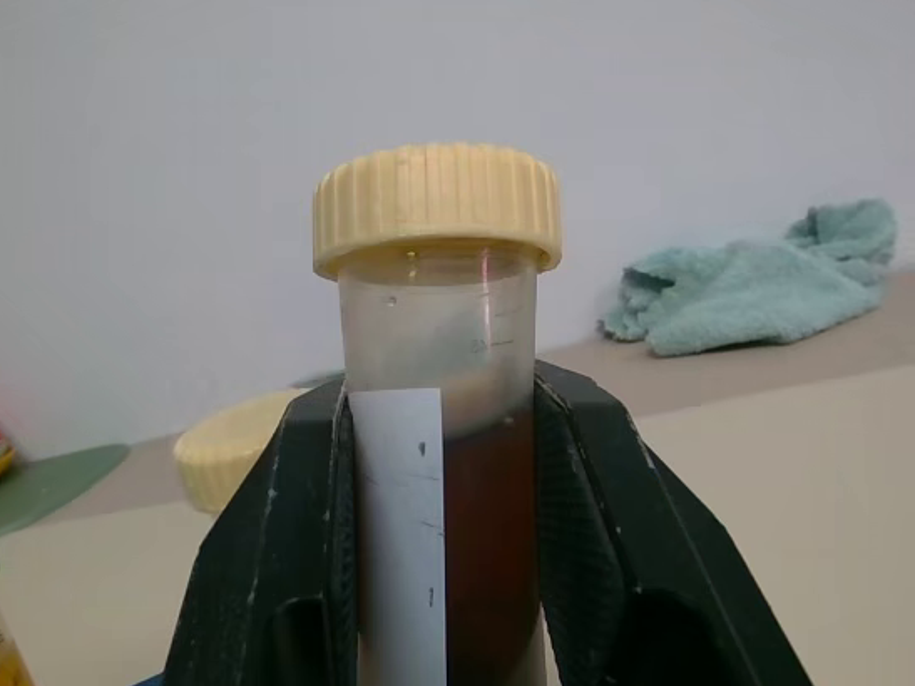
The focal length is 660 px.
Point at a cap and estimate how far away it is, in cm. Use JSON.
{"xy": [439, 208], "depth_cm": 7.5}
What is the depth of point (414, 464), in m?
0.08
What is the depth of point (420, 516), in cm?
7.7
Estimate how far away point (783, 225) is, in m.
0.51
